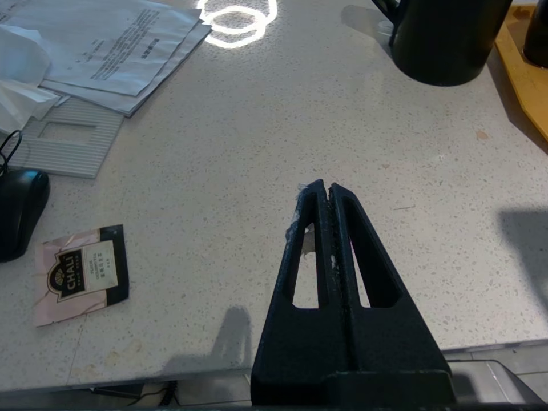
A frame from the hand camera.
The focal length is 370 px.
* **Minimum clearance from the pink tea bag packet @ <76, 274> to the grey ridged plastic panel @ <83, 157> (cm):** 7.4
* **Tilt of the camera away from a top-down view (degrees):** 30
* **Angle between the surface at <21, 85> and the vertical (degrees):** 72
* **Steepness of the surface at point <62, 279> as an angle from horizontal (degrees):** 3
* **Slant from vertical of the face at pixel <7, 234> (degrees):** 75
